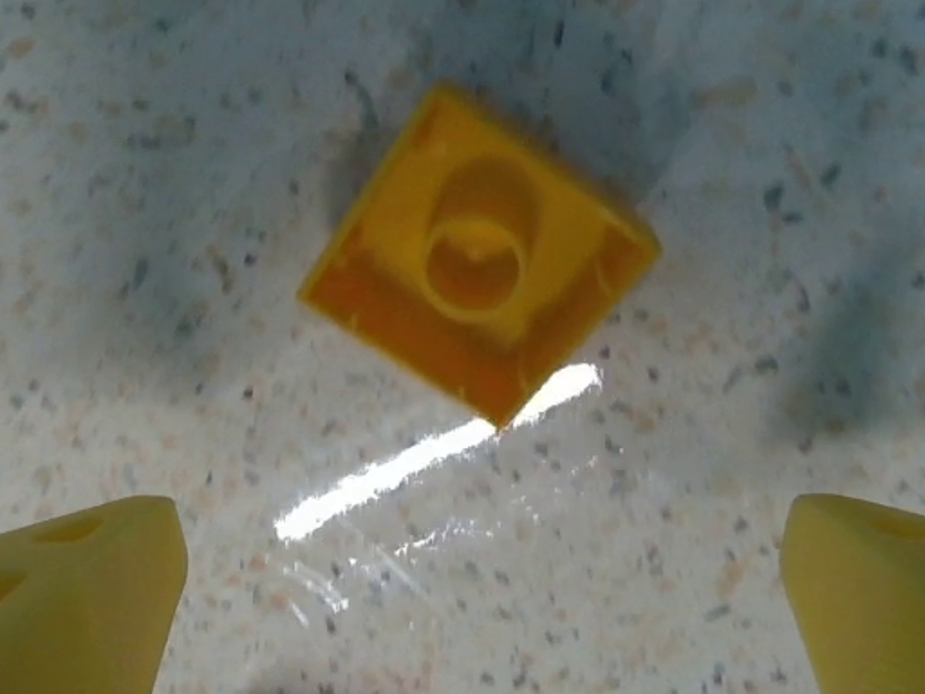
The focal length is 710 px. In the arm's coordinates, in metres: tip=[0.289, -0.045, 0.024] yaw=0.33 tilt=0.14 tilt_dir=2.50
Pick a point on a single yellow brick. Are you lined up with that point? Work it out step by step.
Single yellow brick: pixel (477, 252)
Where the gripper would land: (489, 456)
Gap right in the image ≈ 0.000 m
Gap up in the image ≈ 0.036 m
Image right, in the arm's axes = (cos(yaw), sin(yaw)) = (cos(0.33), sin(0.33)) = (0.946, 0.324)
Image up, in the arm's axes = (-sin(yaw), cos(yaw)) = (-0.324, 0.946)
Move = gap right × image right + gap up × image up = 0.000 × (0.946, 0.324) + 0.036 × (-0.324, 0.946) = (-0.012, 0.034) m
New position = tip + move = (0.289, -0.045) + (-0.012, 0.034) = (0.277, -0.011) m
Distance to move = √((-0.012)² + 0.034²) = 0.036 m
Lined up (within 0.02 m)? 0.036 ≥ 0.02, so no
